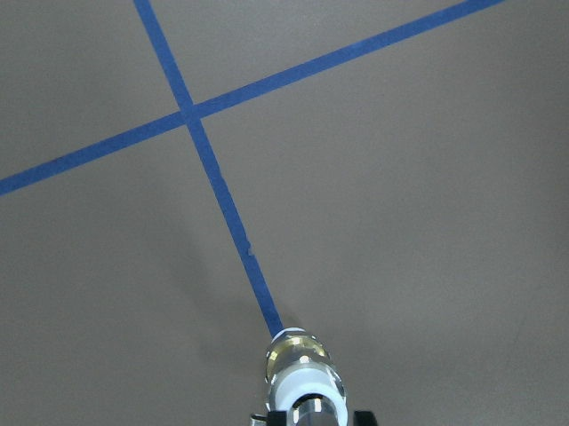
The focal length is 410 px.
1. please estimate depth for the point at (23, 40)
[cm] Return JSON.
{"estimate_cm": 27.4}
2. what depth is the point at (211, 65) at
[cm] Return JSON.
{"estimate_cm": 28.2}
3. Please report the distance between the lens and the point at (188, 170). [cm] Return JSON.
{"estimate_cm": 28.1}
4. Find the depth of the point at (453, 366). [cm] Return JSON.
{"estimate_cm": 29.1}
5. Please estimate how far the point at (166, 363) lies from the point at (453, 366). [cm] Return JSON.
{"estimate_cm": 20.1}
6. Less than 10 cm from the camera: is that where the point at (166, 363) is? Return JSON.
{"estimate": false}
